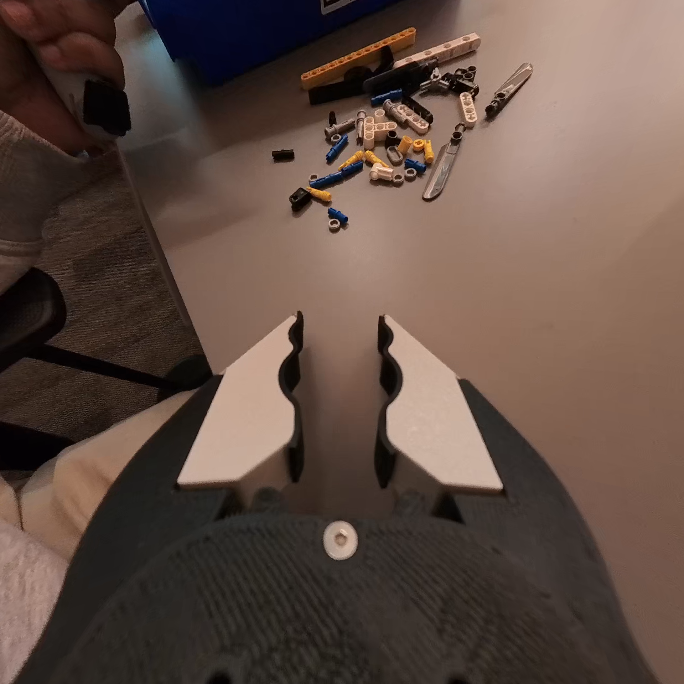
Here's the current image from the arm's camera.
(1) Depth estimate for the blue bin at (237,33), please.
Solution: 232 mm
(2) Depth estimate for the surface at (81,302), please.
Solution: 1078 mm
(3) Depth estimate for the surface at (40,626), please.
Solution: 123 mm
